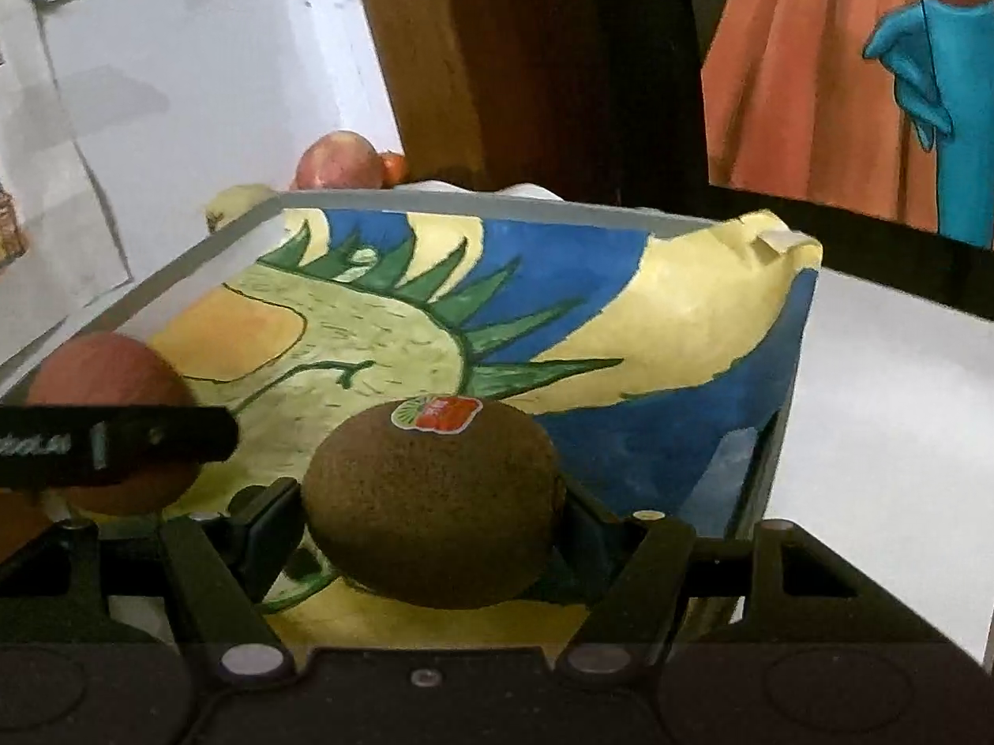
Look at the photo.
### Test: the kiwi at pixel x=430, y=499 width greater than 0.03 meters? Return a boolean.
true

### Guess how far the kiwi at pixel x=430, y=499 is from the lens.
about 4.3 inches

